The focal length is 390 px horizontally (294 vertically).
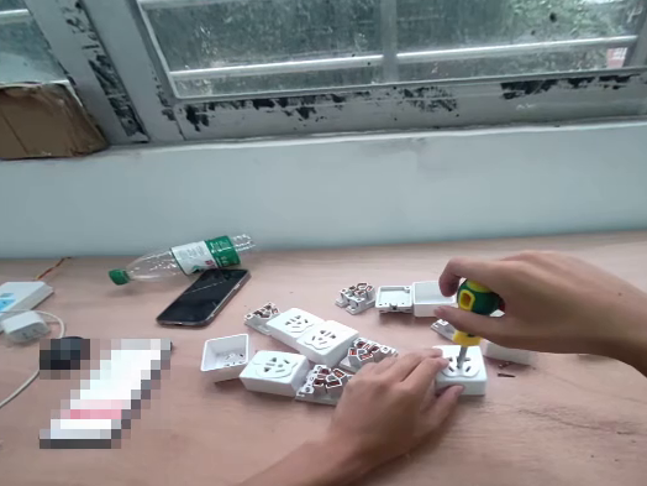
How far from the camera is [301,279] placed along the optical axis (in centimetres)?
59.6

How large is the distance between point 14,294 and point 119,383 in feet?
1.123

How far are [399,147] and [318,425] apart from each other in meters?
0.520

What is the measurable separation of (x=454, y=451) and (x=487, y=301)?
0.592 ft

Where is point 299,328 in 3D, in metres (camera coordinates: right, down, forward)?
(-0.028, 0.131, 0.439)

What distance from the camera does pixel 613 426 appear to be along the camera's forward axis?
0.894 ft

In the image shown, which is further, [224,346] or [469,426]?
[224,346]

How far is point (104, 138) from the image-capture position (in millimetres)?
741

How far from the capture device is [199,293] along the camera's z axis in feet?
1.963

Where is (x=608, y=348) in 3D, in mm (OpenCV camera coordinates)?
(152, 73, 184)

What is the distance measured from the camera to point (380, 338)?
45.1cm

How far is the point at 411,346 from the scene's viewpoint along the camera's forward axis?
1.399 feet

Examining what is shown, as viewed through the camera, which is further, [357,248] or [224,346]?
[357,248]

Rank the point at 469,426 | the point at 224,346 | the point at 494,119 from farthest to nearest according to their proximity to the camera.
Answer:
1. the point at 494,119
2. the point at 224,346
3. the point at 469,426

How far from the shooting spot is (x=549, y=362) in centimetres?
35.5

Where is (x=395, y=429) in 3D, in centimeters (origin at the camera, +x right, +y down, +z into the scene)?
(5.5, 19.0, 26.6)

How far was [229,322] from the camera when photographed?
0.519 meters

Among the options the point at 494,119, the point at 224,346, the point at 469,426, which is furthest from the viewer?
the point at 494,119

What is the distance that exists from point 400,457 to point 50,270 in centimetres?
72.8

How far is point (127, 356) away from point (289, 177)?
1.391 feet

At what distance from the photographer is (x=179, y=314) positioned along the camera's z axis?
542mm

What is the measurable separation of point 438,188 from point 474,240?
14.7cm
